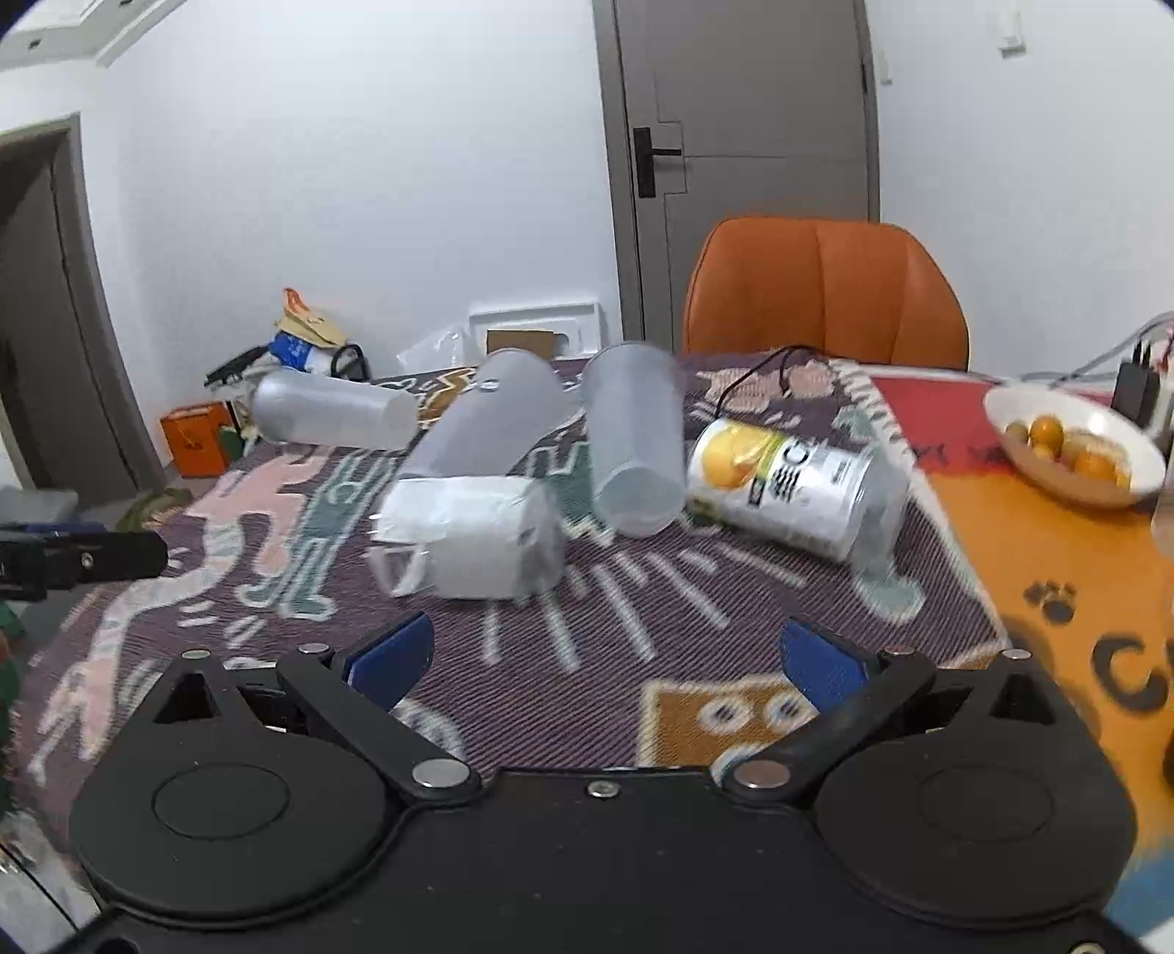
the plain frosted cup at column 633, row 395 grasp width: 2.4 inches
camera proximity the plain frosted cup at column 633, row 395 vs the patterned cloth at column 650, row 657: the patterned cloth
